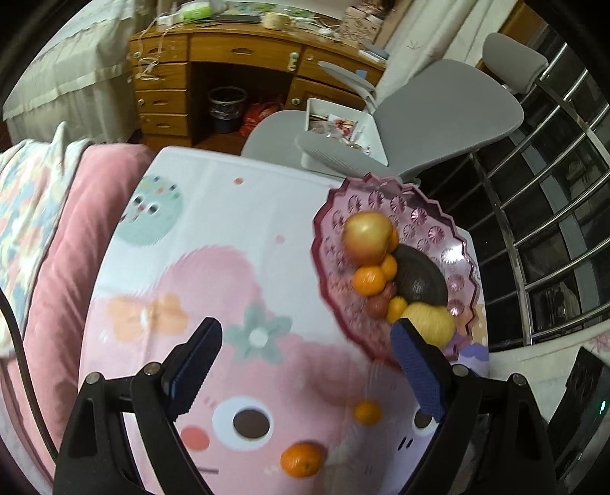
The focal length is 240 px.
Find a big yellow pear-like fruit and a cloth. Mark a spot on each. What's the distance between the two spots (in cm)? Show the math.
Big yellow pear-like fruit: at (367, 231), depth: about 24.6 cm
Cloth: at (214, 236), depth: about 28.3 cm
Difference in the image plane: about 18.1 cm
Depth difference = 28.3 - 24.6 = 3.7 cm
Total distance = sqrt(difference in the image plane^2 + depth difference^2) = sqrt(18.1^2 + 3.7^2) = 18.5 cm
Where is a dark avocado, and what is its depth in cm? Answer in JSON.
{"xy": [420, 281], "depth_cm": 27.8}
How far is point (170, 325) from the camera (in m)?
0.23
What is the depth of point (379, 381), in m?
0.26
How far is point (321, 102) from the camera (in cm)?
69.0
